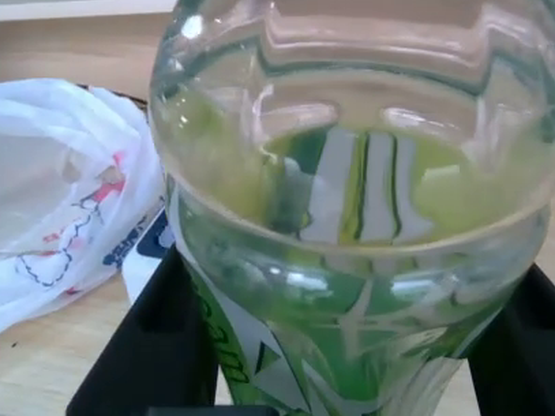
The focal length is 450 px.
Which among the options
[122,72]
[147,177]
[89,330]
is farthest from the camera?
[122,72]

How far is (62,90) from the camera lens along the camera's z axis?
50.0 centimetres

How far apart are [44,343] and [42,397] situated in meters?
0.051

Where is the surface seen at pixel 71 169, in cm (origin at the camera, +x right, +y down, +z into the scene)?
(-24.5, -4.6, 54.3)

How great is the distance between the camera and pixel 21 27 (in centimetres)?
70.7

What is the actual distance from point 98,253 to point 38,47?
510 millimetres

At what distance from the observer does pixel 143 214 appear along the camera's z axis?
0.420 meters

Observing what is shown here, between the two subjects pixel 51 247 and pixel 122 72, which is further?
pixel 122 72

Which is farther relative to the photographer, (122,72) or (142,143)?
(122,72)

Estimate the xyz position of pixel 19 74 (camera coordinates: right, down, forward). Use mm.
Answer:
(-432, -225, 768)

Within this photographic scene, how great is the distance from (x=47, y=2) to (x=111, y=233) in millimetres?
370

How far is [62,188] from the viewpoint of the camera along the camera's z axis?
537 mm

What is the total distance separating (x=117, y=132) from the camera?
490 mm

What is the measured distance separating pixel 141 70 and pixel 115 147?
243 mm

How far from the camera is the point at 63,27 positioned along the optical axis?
68.4 cm

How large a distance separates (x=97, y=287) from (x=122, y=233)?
5.0 centimetres

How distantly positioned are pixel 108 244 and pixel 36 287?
0.061 metres

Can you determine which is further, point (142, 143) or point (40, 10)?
point (40, 10)

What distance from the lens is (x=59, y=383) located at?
0.319 m

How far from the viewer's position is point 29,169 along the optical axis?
0.538 m

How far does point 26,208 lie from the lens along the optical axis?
51.4 cm

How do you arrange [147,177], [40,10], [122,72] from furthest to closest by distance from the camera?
[122,72] > [40,10] > [147,177]

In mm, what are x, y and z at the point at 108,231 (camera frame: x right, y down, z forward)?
(-141, 19, 378)
